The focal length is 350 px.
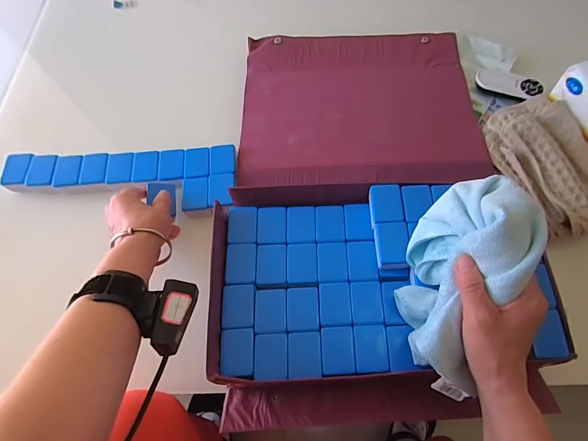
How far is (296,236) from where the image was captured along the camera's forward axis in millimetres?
425

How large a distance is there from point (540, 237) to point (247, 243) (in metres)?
0.30

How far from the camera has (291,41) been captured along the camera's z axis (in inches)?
25.42

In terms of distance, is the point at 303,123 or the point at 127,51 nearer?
the point at 303,123

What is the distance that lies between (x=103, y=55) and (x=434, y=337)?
0.77 m

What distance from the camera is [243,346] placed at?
0.37 meters

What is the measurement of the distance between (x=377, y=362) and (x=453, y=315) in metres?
0.11

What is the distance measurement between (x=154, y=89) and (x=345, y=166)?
49.9cm

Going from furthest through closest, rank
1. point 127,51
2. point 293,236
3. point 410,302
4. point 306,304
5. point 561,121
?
point 127,51 > point 561,121 > point 293,236 > point 306,304 > point 410,302

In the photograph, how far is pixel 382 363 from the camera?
0.35 metres

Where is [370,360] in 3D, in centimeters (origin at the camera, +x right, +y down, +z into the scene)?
(8.3, 15.0, 35.1)

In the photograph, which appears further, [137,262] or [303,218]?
[303,218]

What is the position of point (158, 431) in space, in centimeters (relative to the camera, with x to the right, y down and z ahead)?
(-13.5, 21.5, 35.1)

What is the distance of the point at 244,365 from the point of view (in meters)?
0.36

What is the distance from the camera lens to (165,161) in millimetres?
530

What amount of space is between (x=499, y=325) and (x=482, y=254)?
0.191ft

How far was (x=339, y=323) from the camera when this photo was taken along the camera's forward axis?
37.3 centimetres

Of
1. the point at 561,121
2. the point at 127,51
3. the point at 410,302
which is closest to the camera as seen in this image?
the point at 410,302

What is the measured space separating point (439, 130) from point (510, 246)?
30.3cm

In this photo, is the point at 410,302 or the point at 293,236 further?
the point at 293,236

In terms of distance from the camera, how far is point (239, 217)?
44.1cm

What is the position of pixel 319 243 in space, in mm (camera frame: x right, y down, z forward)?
(33, 29, 419)

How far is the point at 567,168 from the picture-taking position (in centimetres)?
45.7
